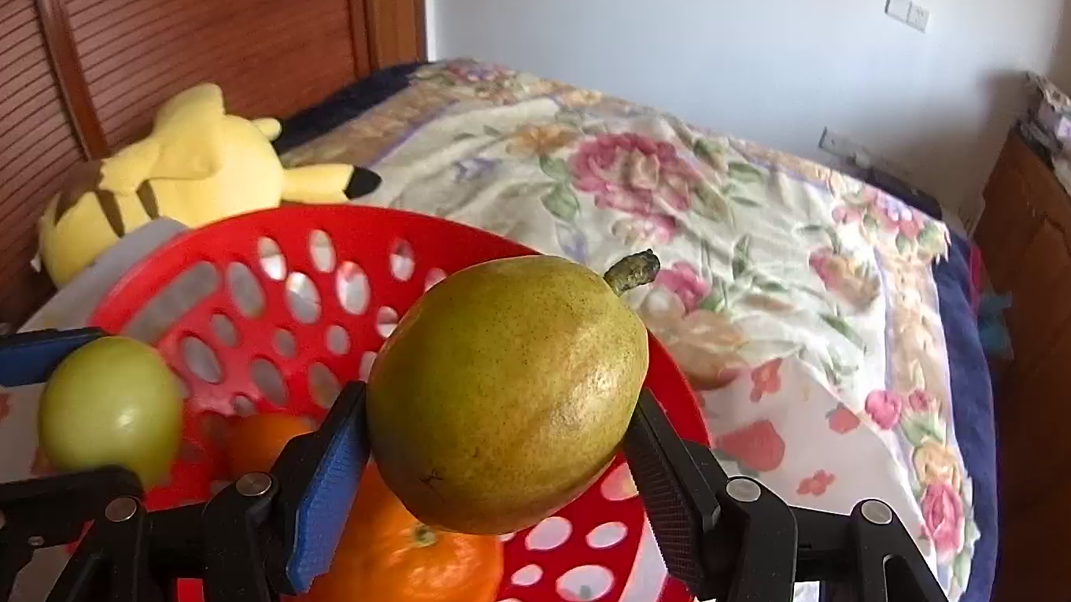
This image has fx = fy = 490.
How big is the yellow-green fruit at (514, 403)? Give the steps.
Actual span: about 5.4 cm
Edges: (422, 297), (586, 486)
Span in the image = sqrt((586 - 422)^2 + (486 - 297)^2) = 250 px
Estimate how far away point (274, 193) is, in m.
0.647
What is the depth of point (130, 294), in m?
0.170
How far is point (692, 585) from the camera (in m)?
0.066
